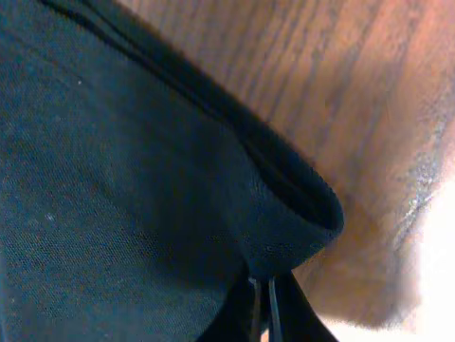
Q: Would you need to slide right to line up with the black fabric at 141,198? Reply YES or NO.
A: NO.
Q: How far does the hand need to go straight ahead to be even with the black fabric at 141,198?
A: Around 1.6 cm to go.
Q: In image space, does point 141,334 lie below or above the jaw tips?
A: In the photo, point 141,334 is below the jaw tips.
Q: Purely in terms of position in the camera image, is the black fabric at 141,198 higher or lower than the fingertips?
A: In the camera image, the black fabric at 141,198 appears higher than the fingertips.
